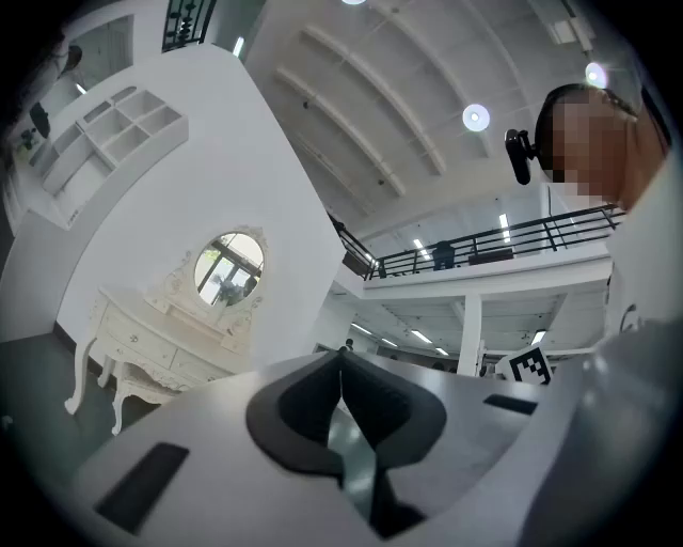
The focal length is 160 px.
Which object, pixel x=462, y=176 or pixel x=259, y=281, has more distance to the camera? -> My answer is pixel x=462, y=176.
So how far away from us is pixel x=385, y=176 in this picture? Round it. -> That's 4.5m.
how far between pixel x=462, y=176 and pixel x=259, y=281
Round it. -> I get 5.5m.
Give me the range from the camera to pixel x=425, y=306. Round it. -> 3.4m from the camera.
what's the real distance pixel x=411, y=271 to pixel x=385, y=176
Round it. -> Around 3.2m, point to point.
